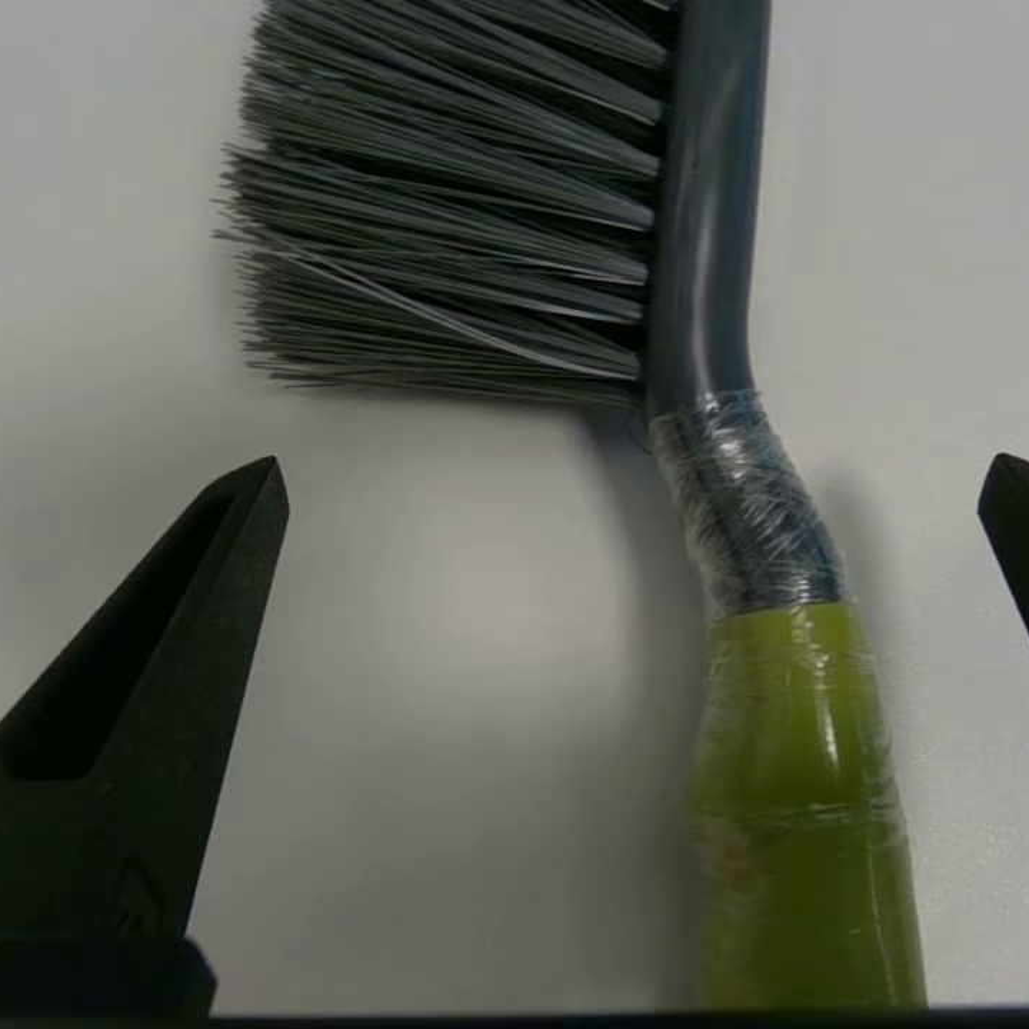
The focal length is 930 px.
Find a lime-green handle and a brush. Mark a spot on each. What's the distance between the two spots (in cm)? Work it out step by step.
Lime-green handle: pixel (795, 802), depth ≈ 11.4 cm
Brush: pixel (496, 155), depth ≈ 12.7 cm
Difference in the image plane ≈ 9.4 cm
Depth difference = 12.7 − 11.4 = 1.3 cm
Straight-line distance = √(difference in the image plane² + depth difference²) = √(9.4² + 1.3²) = 9.5 cm
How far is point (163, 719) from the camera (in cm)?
8.0
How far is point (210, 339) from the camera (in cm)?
16.5
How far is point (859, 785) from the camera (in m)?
0.115
